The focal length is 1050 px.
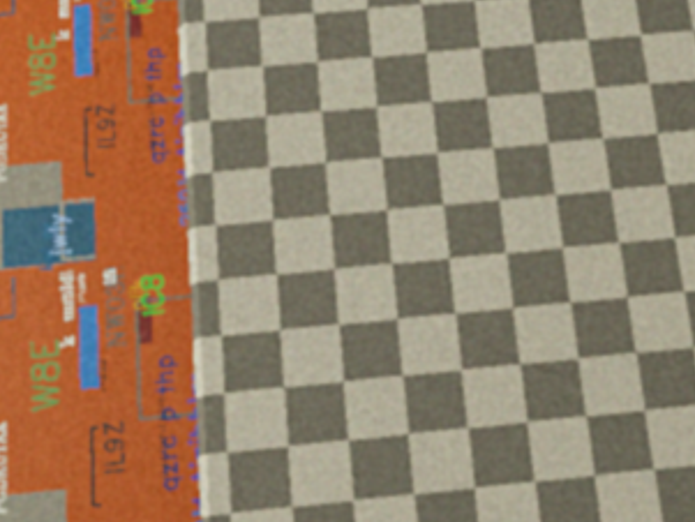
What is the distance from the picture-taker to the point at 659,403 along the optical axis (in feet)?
0.75

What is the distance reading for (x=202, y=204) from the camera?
0.821 ft

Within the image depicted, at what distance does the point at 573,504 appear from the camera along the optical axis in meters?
0.22

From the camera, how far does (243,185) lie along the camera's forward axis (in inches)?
9.89

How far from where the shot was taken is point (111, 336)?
3.582 feet

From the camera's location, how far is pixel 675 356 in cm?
23.1

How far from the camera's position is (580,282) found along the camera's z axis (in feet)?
0.78

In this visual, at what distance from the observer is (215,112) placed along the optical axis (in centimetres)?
25.8
